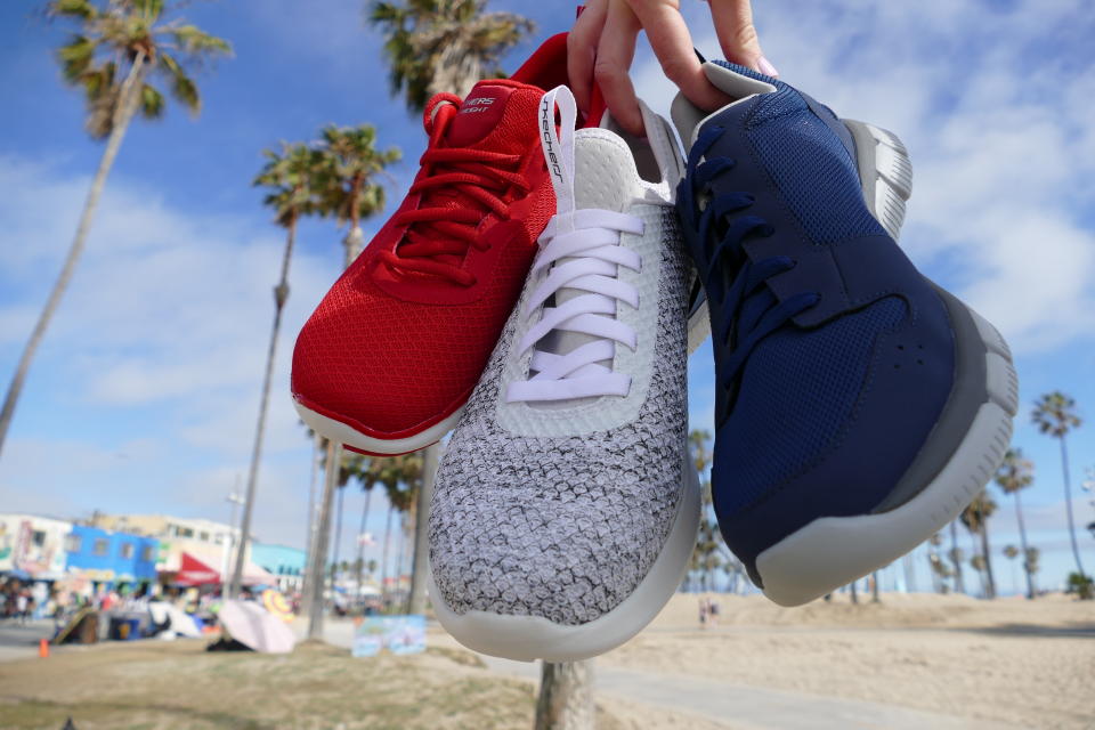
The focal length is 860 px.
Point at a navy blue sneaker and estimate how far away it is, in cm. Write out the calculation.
Position in the image: (828, 345)
Opposite edges: (760, 75), (883, 564)
Span in pixels = sqrt((883 - 760)**2 + (564 - 75)**2) = 504 px
True span ~ 19.0 cm
Distance from the camera = focal length * true span / span in pixels = 860 * 19.0 / 504 = 32.4 cm
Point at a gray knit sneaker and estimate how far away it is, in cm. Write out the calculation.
Position in the image: (576, 420)
Opposite edges: (535, 657), (645, 110)
Span in pixels = sqrt((645 - 535)**2 + (657 - 110)**2) = 558 px
True span ~ 23.3 cm
Distance from the camera = focal length * true span / span in pixels = 860 * 23.3 / 558 = 35.9 cm
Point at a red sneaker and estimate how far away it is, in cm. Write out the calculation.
Position in the image: (436, 273)
Opposite edges: (347, 444), (556, 37)
Span in pixels = sqrt((556 - 347)**2 + (444 - 37)**2) = 458 px
True span ~ 22.9 cm
Distance from the camera = focal length * true span / span in pixels = 860 * 22.9 / 458 = 43.0 cm
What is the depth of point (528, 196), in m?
0.454
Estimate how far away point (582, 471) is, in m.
0.337
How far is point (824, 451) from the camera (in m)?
0.303
